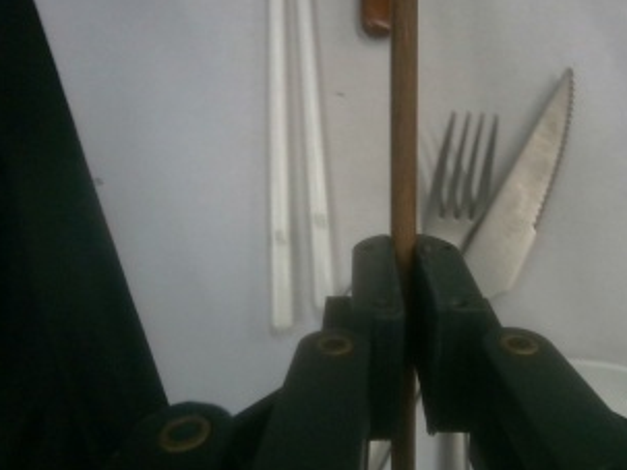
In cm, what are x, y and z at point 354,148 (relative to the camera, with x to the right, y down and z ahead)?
(1.7, -3.4, 17.7)

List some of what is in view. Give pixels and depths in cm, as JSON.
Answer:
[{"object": "brown chopstick", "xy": [402, 116], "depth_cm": 8.5}]

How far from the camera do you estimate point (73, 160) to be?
18.4 centimetres

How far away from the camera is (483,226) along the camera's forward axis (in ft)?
0.540

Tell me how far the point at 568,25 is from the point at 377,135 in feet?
0.328

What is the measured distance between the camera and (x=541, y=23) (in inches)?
7.30

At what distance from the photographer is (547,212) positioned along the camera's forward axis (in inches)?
6.80

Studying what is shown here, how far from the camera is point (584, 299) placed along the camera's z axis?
0.167m

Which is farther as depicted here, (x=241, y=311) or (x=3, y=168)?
(x=3, y=168)

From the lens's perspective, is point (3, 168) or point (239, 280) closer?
point (239, 280)

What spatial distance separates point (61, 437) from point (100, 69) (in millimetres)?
154

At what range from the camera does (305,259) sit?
0.170m

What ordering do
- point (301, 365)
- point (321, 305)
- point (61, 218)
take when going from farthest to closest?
point (61, 218) → point (321, 305) → point (301, 365)

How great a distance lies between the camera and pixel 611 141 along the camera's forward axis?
0.582 feet

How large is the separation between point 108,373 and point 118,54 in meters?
0.123

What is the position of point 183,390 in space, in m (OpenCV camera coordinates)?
(-0.046, 0.055, 0.164)

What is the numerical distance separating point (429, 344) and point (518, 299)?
4.26 inches

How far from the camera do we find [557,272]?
0.169 m
